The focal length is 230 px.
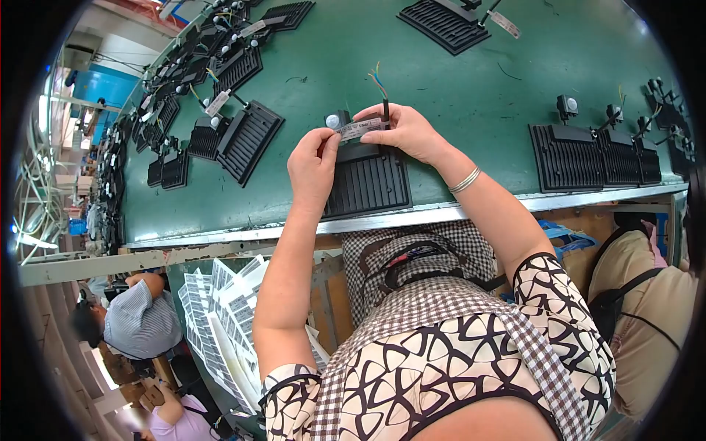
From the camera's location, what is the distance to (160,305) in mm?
670

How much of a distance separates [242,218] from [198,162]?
11.71 inches

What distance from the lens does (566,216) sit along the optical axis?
0.859 metres

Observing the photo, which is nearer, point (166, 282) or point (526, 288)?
point (526, 288)

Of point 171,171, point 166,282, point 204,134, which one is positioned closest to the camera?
point 204,134

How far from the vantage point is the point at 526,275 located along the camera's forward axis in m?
0.228

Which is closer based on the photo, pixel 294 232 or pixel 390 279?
pixel 294 232

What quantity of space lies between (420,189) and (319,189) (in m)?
0.169

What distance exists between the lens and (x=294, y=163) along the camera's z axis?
0.957 feet

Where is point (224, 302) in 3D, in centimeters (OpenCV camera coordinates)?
(-33.6, 20.3, 45.5)

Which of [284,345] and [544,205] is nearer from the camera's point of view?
[284,345]

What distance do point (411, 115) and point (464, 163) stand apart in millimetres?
97

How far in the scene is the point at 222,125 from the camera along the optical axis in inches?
17.96

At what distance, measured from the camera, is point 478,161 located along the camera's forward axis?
33.9 cm

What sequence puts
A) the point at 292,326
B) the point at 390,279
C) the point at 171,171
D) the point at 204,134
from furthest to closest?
1. the point at 171,171
2. the point at 204,134
3. the point at 390,279
4. the point at 292,326

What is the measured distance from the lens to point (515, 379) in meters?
0.124

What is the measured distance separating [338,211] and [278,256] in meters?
0.134

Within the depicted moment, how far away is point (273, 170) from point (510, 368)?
510mm

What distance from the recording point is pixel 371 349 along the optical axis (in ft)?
0.680

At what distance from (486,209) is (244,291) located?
1.567ft

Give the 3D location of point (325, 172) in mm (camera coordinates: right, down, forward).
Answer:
(-48, -65, 301)

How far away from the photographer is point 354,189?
14.86 inches

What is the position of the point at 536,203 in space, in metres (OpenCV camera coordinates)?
(0.306, -0.029, 0.306)
